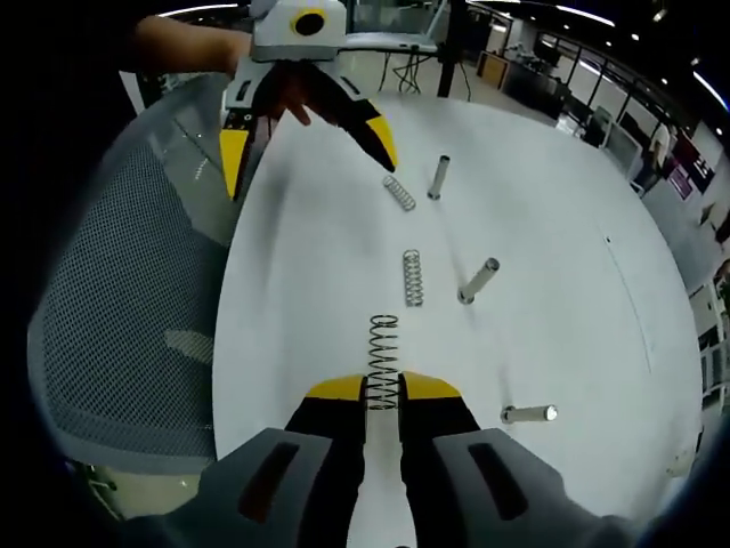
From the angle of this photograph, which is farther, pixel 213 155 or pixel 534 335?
pixel 213 155

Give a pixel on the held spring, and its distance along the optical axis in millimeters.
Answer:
(383,347), 184 millimeters

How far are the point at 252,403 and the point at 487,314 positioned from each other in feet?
0.715

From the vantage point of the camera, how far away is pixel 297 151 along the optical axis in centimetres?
32.4

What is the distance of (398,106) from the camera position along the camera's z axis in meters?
0.447

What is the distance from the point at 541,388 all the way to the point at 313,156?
39.7cm

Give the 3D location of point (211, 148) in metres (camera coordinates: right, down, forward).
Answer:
(-0.208, -0.153, 0.228)

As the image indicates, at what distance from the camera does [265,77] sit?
124 mm

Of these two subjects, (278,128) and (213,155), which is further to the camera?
(278,128)

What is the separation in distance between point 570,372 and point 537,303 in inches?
3.52

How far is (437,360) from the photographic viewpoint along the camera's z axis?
18.2 centimetres

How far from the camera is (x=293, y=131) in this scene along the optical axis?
35.9 cm

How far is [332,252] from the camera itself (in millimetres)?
230

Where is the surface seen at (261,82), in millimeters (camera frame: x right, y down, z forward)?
(-83, -138, 124)

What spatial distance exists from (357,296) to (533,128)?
73.0 centimetres

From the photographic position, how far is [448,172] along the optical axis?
316 mm

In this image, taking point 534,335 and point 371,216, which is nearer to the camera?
point 534,335

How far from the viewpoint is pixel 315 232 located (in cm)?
24.1
